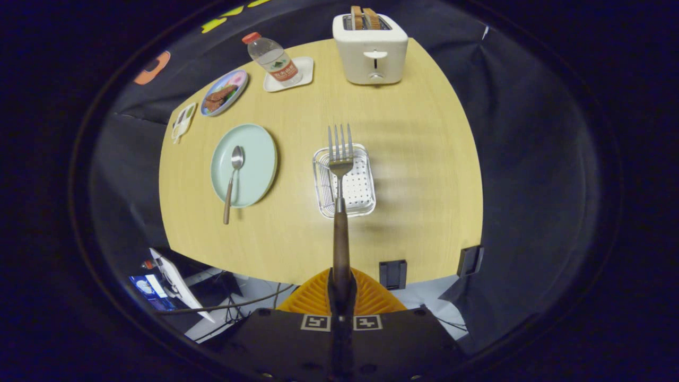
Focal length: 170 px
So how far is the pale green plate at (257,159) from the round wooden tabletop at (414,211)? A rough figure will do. 34 centimetres
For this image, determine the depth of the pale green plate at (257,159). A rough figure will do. 33 centimetres
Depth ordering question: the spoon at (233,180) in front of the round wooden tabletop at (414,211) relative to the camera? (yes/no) no
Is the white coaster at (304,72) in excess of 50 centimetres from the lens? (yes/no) no
